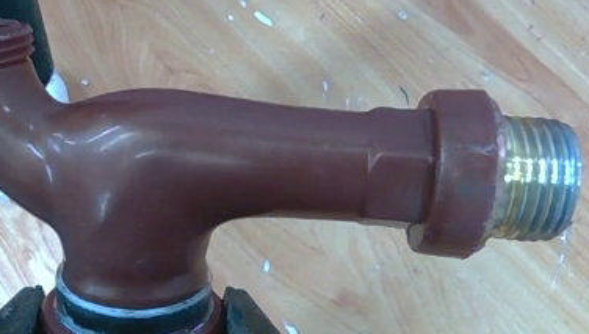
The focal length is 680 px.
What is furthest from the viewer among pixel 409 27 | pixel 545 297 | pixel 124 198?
pixel 409 27

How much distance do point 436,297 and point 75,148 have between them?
18.0cm

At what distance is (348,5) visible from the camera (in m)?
0.281

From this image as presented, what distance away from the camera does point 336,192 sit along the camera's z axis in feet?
0.355

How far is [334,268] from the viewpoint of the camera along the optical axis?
0.849 ft

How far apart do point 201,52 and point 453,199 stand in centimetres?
19.2

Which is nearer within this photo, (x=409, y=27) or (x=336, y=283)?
(x=336, y=283)

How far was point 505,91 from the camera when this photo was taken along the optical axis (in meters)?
0.271

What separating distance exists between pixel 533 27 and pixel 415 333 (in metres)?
0.122

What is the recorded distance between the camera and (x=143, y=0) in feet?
0.937

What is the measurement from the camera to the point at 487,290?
256 millimetres

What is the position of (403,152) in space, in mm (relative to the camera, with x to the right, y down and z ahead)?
(16, -2, 107)

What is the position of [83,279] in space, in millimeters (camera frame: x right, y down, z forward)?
(-36, 19, 110)

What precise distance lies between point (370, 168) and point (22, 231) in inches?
7.99

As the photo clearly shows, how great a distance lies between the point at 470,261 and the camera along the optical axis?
258mm

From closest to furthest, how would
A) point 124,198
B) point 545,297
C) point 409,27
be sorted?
point 124,198 → point 545,297 → point 409,27

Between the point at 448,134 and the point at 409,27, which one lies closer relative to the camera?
the point at 448,134

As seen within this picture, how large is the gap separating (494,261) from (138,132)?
0.604 feet

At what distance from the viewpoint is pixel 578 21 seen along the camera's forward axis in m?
0.276

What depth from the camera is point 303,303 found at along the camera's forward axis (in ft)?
0.841

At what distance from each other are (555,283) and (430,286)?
0.138ft

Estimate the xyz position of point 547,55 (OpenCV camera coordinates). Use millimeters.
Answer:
(91, -40, 274)

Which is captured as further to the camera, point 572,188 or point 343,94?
point 343,94
